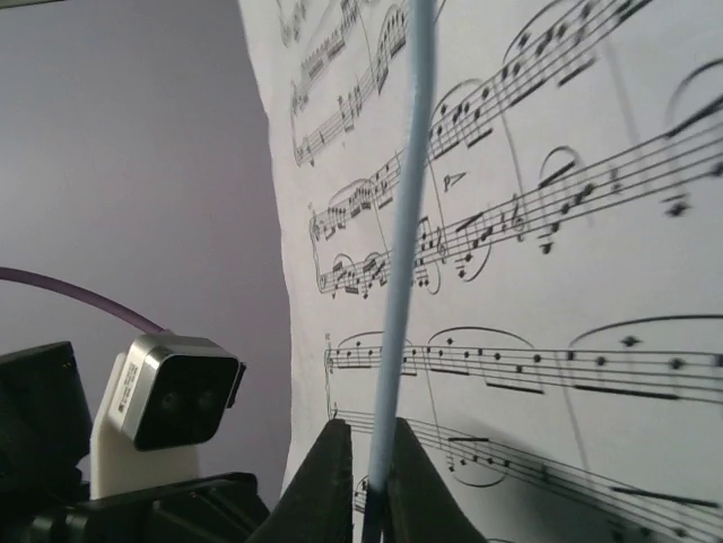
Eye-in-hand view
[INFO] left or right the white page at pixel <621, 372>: Right.
